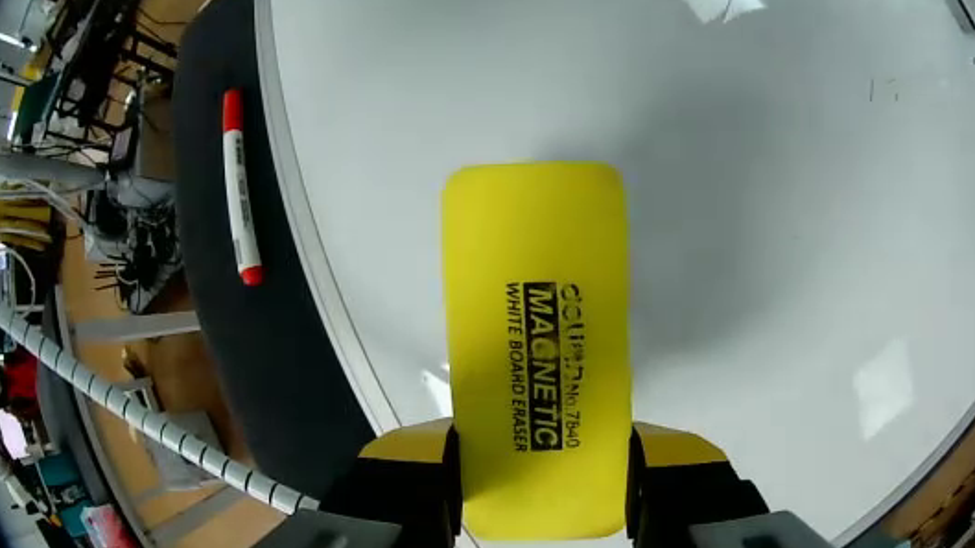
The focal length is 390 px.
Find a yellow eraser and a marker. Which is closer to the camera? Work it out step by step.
Yellow eraser: pixel (537, 231), depth ~ 9.3 cm
Marker: pixel (233, 102), depth ~ 19.2 cm
Comparison: 9.3 < 19.2
Closer: yellow eraser
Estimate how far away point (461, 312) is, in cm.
9.0
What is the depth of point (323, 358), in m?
0.186
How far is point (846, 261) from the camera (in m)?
0.160
